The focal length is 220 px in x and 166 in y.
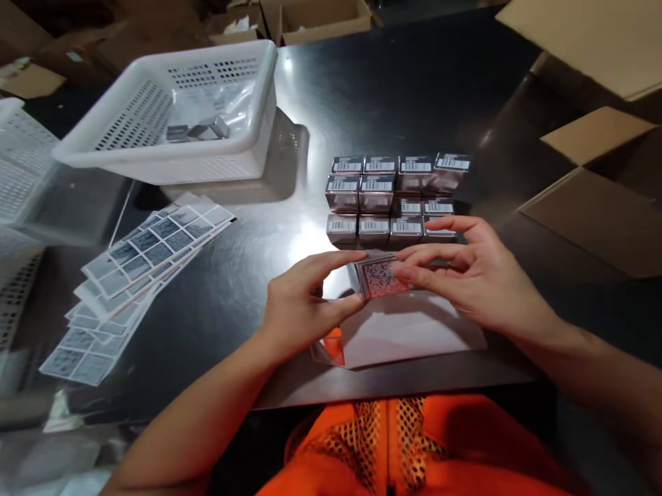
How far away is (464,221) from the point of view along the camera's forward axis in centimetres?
17.2

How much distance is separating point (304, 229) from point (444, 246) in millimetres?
234

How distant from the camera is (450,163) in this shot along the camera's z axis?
250 millimetres

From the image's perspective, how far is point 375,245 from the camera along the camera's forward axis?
337mm

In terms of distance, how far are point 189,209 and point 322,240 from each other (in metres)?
0.270

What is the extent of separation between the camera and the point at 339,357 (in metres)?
0.236

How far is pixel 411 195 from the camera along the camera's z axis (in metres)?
0.300

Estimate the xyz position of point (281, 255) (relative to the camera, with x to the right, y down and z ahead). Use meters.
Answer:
(-0.078, 0.016, 0.346)

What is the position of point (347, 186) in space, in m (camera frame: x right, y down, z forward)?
(0.020, -0.099, 0.261)

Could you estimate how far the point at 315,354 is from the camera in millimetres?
251

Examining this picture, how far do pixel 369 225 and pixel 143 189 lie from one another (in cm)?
51.2

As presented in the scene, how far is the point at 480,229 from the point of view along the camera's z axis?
0.166m

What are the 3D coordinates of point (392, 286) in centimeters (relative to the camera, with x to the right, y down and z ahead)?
(5.4, 4.4, 19.0)

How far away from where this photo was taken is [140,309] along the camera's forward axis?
34.2 cm

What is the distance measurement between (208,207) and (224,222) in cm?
6.3

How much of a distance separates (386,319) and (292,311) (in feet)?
0.355

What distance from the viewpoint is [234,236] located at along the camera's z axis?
0.377 m
